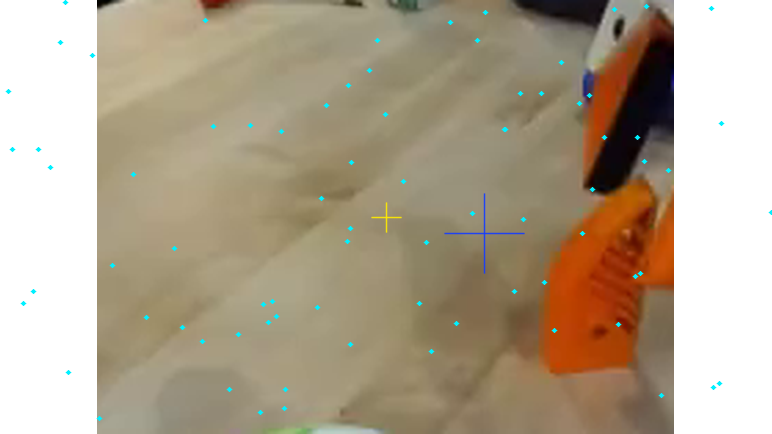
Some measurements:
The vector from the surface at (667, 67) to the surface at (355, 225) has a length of 20.5cm.
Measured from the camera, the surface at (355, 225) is 55.8cm away.
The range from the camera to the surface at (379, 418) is 42.4cm.
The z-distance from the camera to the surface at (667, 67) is 41.9cm.
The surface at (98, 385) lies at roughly 44.8cm from the camera.
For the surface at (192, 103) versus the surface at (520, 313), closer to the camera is the surface at (520, 313).
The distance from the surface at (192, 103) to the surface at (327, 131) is 9.6cm.
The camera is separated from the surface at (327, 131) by 65.9cm.
